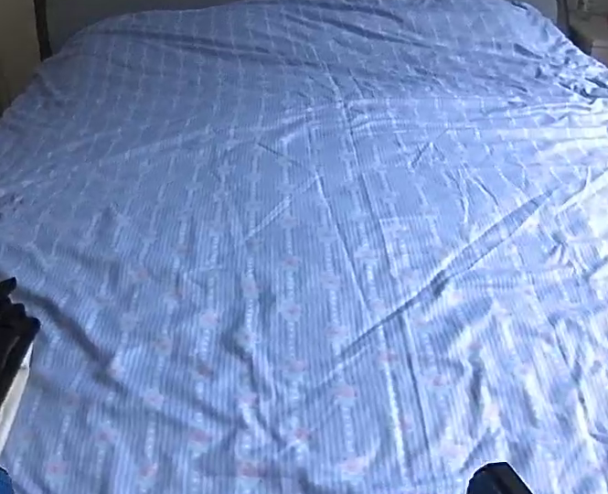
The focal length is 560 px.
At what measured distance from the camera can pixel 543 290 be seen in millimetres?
692

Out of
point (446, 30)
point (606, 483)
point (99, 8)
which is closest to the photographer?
point (606, 483)

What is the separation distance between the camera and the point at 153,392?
23.46 inches

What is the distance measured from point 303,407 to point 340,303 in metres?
0.159

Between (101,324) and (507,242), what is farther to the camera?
(507,242)

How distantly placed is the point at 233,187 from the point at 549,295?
20.30 inches

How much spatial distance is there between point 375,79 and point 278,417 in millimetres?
918

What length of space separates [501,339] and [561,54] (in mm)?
1150

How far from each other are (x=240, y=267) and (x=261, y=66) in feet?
2.525

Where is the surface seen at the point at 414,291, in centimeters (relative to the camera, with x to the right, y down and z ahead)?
(14.0, 5.4, 70.0)

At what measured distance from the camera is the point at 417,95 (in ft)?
3.856

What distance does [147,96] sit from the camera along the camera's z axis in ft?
4.177

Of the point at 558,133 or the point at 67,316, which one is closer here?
the point at 67,316

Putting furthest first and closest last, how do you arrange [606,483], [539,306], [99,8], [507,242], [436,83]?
[99,8], [436,83], [507,242], [539,306], [606,483]

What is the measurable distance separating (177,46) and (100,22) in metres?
0.436

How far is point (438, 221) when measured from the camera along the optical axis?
32.00 inches

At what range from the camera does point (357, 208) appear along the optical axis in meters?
0.847

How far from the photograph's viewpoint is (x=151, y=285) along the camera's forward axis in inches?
29.06

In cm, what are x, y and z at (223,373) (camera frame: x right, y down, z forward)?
(-8.9, 14.1, 61.3)

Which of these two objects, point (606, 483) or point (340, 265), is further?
point (340, 265)

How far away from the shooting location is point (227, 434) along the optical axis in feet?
1.808

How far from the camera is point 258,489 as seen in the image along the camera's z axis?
0.505 metres

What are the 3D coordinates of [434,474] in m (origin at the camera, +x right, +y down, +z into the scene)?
(0.131, 0.216, 0.507)
